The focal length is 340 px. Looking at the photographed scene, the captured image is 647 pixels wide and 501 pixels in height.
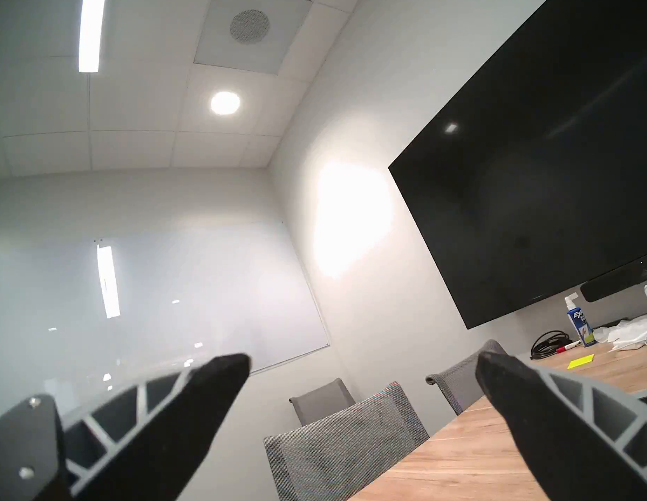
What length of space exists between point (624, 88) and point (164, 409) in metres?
1.390

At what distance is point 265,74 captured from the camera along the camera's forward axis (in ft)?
7.892

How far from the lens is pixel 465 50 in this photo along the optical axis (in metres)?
1.477

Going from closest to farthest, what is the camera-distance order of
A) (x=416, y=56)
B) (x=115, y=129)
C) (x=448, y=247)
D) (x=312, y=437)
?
(x=312, y=437) → (x=448, y=247) → (x=416, y=56) → (x=115, y=129)

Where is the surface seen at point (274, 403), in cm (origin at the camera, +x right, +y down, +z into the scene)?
(-36.7, 110.8, 241.9)

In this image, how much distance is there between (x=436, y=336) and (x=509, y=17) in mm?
1609

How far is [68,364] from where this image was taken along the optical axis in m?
1.985

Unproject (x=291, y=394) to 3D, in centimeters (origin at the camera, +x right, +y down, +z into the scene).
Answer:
(-25.7, 107.3, 249.8)

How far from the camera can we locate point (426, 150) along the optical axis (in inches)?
62.95

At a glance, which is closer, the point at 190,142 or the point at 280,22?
the point at 280,22

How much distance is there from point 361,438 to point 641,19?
1.574 metres

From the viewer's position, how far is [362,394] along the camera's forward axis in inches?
100.57

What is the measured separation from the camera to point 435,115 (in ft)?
5.492

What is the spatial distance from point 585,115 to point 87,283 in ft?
9.447

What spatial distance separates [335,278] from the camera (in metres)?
2.634

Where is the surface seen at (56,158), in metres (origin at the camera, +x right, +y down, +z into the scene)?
(-1.972, -0.688, 2.377)

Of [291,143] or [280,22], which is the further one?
[291,143]

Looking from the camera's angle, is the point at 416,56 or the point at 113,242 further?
the point at 113,242

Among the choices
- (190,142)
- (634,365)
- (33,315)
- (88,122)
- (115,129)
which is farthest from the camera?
(190,142)

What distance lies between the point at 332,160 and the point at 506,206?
1.429 metres

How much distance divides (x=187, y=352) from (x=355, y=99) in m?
2.036

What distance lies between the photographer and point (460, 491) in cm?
51.0

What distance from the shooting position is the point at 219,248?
2.818 m
